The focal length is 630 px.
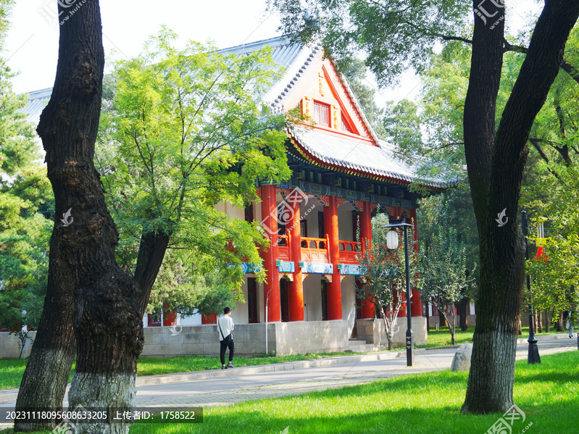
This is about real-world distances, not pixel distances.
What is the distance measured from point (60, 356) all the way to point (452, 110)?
20.7 m

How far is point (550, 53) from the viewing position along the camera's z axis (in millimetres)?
6584

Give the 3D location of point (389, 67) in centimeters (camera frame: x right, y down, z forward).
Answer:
(184, -275, 1160)

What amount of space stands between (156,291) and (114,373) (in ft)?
46.9

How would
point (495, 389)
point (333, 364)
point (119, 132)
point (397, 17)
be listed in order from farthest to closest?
1. point (333, 364)
2. point (119, 132)
3. point (397, 17)
4. point (495, 389)

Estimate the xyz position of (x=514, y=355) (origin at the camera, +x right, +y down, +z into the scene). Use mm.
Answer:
(2490, 1534, 6996)

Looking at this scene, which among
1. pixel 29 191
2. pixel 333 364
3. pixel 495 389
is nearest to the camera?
pixel 495 389

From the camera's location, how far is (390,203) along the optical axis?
92.9ft

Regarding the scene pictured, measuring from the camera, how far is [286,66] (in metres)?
25.1

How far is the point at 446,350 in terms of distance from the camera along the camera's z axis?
24.0 meters

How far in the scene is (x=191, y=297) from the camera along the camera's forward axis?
1945 centimetres

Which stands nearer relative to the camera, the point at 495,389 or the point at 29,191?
the point at 495,389

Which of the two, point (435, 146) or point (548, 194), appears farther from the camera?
point (435, 146)

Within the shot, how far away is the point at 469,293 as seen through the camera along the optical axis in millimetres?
35190

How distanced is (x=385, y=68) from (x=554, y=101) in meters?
11.0

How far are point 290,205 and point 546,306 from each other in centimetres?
1373

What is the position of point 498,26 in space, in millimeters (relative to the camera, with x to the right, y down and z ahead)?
(2585, -2361, 7817)

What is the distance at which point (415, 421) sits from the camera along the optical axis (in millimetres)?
6759

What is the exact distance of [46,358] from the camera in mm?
7412

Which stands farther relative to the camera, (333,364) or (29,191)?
(29,191)

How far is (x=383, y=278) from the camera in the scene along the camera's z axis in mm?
23179

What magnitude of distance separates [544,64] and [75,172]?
4910 millimetres

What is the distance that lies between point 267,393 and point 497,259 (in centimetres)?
570
